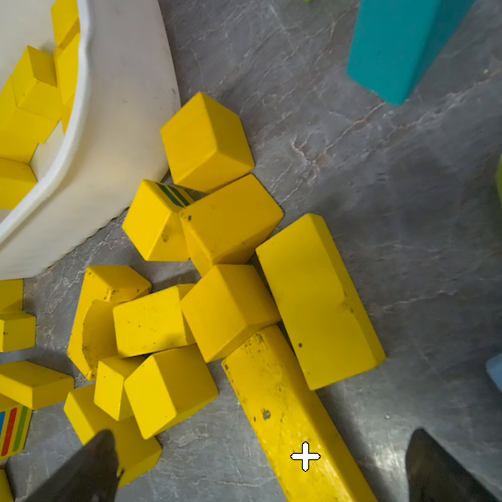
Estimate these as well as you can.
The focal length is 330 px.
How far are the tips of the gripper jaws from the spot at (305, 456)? The fingertips are 5 cm from the spot at (305, 456).
